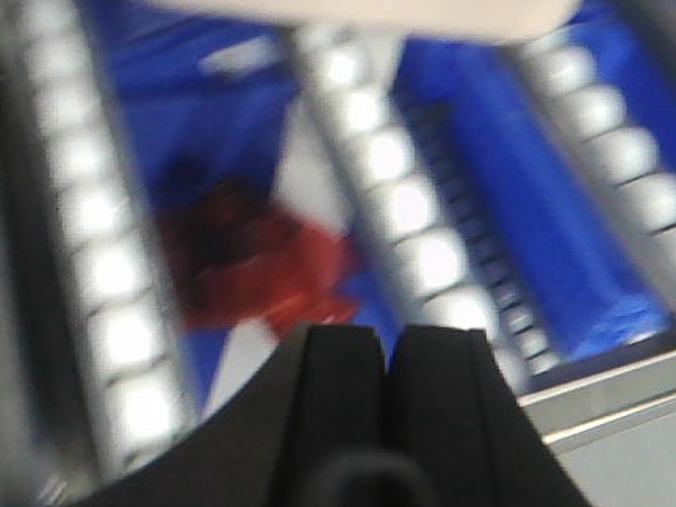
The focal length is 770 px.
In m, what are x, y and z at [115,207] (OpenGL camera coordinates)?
(-0.105, 0.022, -0.366)

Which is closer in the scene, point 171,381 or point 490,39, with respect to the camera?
point 171,381

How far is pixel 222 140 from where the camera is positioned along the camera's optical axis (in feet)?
3.604

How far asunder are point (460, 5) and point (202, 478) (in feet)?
1.248

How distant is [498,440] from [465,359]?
0.018 m

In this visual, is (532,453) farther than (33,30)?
No

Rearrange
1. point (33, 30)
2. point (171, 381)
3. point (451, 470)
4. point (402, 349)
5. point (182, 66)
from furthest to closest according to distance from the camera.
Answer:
point (182, 66)
point (33, 30)
point (171, 381)
point (402, 349)
point (451, 470)

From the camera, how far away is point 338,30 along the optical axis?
45.3cm

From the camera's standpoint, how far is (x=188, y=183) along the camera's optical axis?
3.709 ft

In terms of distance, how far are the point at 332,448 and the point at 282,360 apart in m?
0.018

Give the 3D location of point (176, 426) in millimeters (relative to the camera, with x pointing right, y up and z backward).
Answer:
(-69, -73, -335)

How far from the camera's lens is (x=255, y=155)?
1.142m

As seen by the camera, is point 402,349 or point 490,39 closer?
point 402,349

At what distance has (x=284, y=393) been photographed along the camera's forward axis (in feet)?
0.328

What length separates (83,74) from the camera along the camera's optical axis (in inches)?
15.81

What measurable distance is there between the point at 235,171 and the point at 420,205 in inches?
30.70

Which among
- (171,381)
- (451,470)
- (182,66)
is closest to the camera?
(451,470)

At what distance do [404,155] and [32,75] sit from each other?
0.198 m

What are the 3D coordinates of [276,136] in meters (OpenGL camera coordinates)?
(-0.093, 0.172, -1.129)

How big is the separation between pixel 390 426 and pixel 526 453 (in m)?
0.017

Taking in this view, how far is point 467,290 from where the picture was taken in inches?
14.72

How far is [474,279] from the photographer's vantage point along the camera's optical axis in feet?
1.248

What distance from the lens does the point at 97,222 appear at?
1.187 ft
